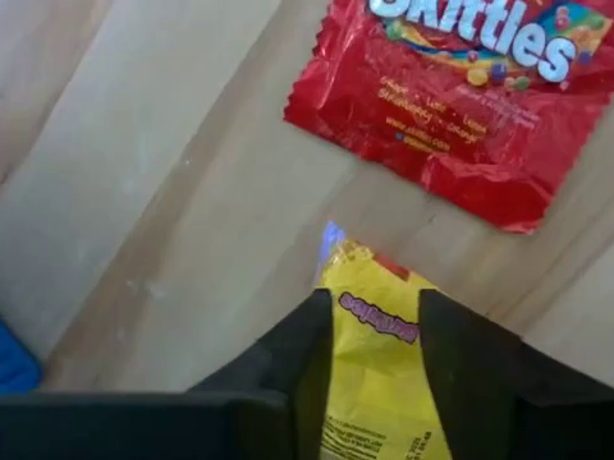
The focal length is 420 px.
Prompt: Is the red packet near (458, 88) within a radius of 2.6 cm around the gripper fingertips?
Response: nope

